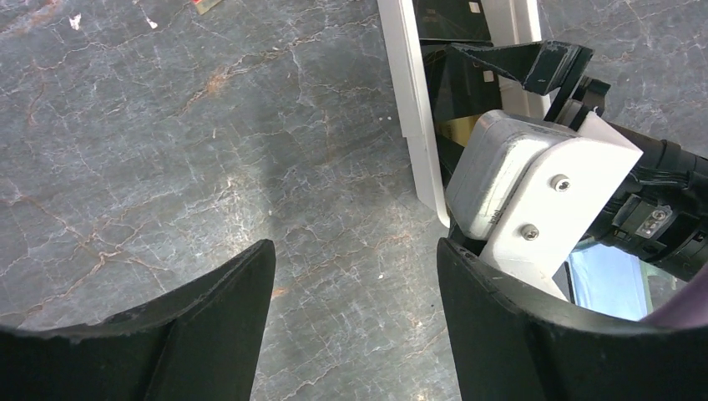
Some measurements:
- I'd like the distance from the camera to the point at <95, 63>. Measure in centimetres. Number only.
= 24.9
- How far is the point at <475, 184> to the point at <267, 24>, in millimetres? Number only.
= 221
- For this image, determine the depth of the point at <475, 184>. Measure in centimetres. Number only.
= 12.3
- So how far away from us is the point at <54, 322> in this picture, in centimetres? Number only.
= 26.1
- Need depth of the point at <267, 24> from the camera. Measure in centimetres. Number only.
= 26.8
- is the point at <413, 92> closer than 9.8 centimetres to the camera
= No
